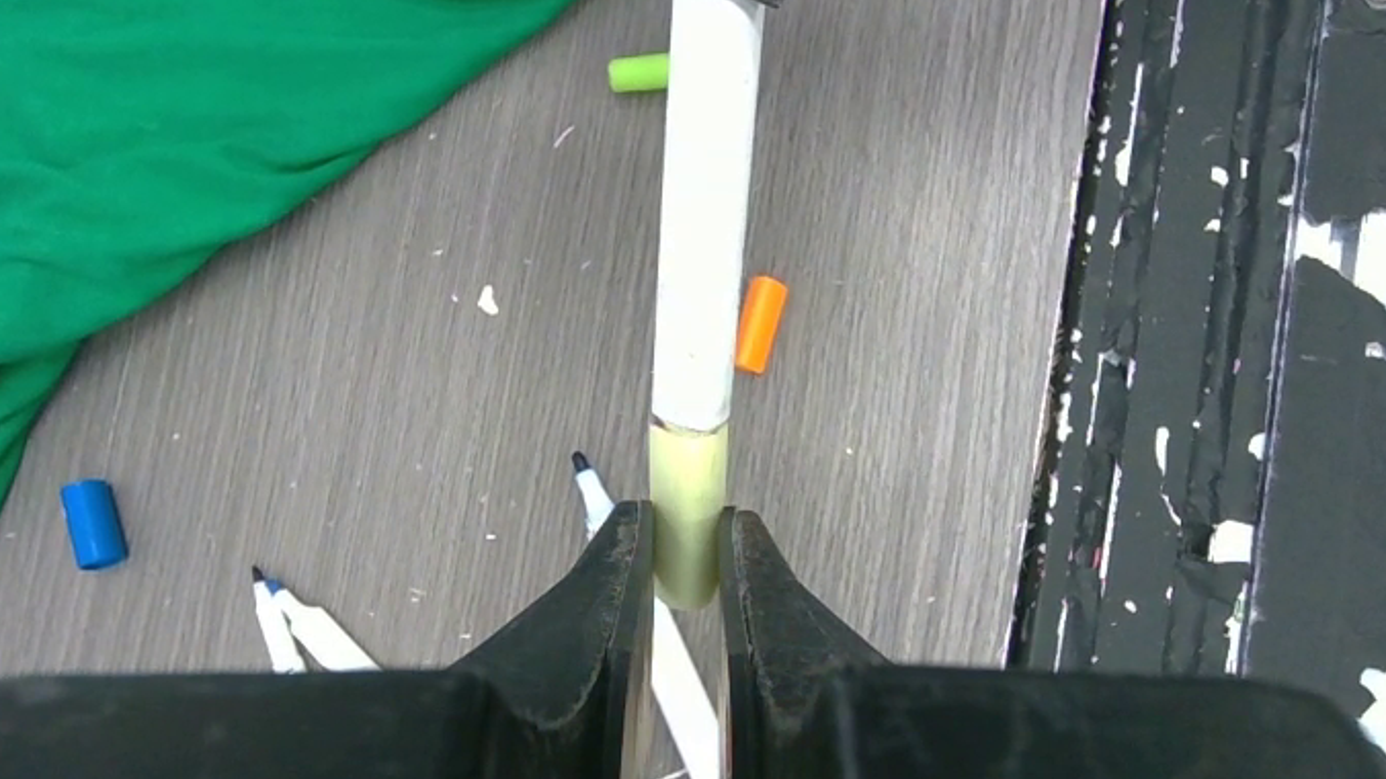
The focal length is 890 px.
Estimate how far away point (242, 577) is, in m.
0.32
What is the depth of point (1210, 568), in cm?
26.3
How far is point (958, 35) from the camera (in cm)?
29.6
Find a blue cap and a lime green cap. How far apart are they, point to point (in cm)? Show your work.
Blue cap: at (91, 507), depth ≈ 31.8 cm
Lime green cap: at (634, 72), depth ≈ 30.1 cm
Offset in the image plane ≈ 24.8 cm
Depth offset = 31.8 − 30.1 = 1.7 cm
Straight-line distance = √(offset in the image plane² + depth offset²) = √(24.8² + 1.7²) = 24.9 cm
